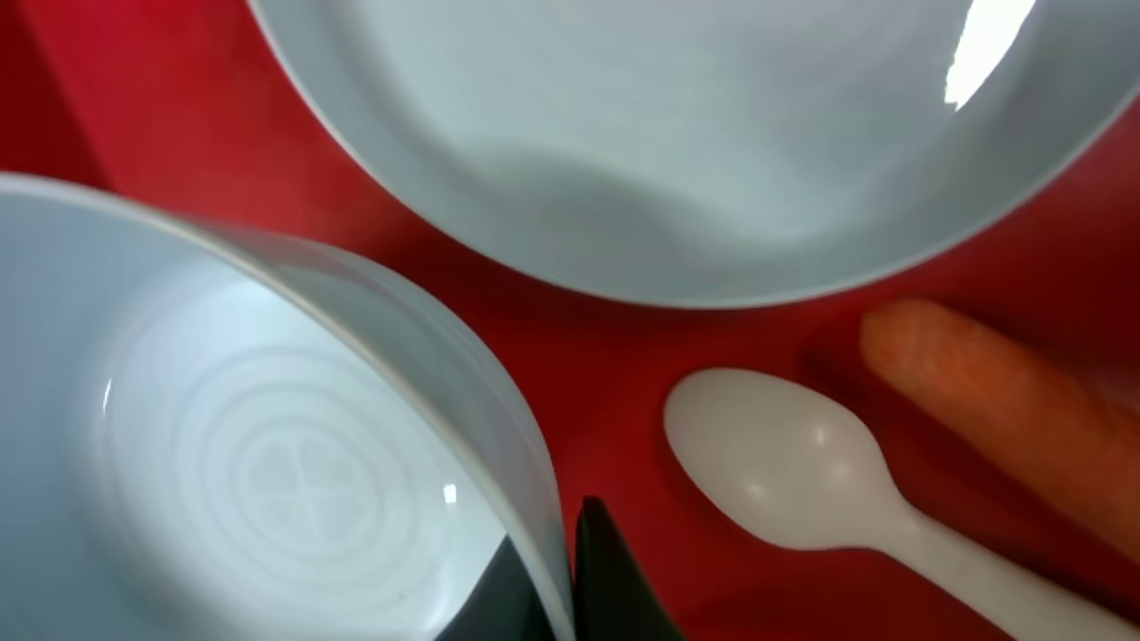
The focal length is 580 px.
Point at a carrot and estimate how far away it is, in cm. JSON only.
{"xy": [1046, 428], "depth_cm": 10.7}
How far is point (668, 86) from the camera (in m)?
0.12
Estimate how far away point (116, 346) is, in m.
0.10
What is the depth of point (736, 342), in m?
0.13
